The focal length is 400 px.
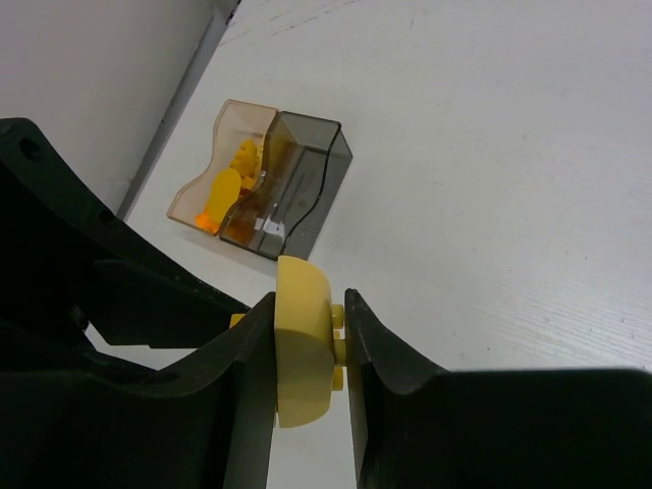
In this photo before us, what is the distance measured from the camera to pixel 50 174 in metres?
0.132

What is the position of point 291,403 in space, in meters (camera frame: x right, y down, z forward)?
(-0.012, 0.053, 0.135)

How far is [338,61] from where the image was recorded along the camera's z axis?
0.528 meters

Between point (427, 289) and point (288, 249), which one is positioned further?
point (288, 249)

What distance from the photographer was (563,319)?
352 millimetres

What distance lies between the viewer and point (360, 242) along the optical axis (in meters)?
0.439

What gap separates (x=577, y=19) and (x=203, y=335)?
0.507 metres

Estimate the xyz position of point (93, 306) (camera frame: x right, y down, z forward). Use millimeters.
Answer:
(-95, 24, 162)

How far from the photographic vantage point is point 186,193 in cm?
47.2

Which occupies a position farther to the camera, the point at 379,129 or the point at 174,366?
the point at 379,129

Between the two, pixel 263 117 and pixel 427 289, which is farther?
pixel 263 117

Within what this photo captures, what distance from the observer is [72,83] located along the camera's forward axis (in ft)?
1.773

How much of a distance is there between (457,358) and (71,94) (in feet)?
1.934

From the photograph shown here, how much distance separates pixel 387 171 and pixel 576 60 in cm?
22.8

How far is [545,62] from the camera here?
432 mm

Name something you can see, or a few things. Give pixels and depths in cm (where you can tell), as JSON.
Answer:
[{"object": "grey box", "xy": [321, 153]}, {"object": "amber box", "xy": [230, 134], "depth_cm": 50.4}]

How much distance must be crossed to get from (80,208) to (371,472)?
0.127 meters

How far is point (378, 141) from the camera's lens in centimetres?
47.1
